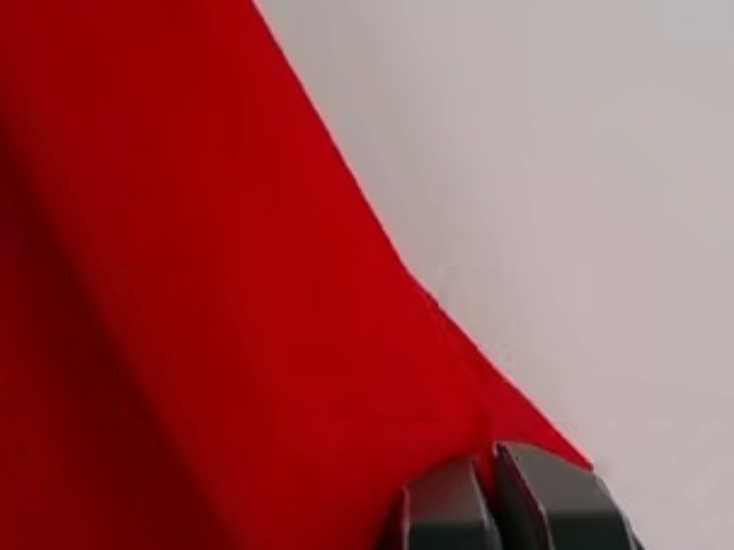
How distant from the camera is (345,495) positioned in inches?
3.58

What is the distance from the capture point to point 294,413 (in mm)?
95

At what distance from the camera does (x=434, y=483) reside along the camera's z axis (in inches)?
3.10

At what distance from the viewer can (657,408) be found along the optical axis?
0.15 metres

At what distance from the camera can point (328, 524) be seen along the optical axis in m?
0.09

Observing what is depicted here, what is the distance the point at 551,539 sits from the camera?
0.222 ft
